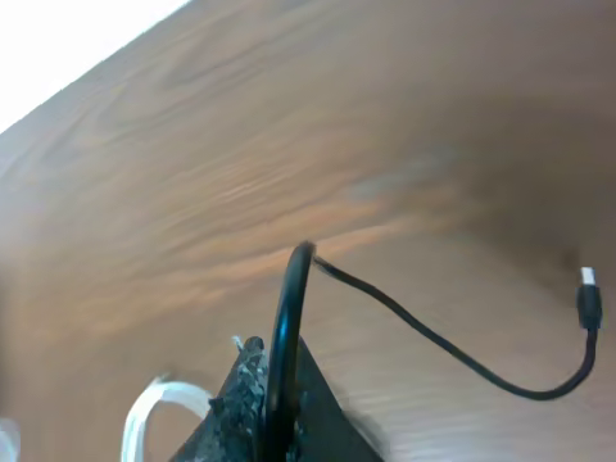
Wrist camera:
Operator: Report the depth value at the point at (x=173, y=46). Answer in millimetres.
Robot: 436mm.
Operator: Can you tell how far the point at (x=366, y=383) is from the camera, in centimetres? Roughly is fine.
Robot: 26cm.
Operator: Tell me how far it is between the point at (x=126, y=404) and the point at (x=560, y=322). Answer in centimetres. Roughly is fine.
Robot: 32cm.
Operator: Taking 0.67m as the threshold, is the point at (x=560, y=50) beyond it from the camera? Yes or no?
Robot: No.
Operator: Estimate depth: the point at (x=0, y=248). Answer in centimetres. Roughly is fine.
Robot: 48cm.
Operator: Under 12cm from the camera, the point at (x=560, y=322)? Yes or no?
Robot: No.
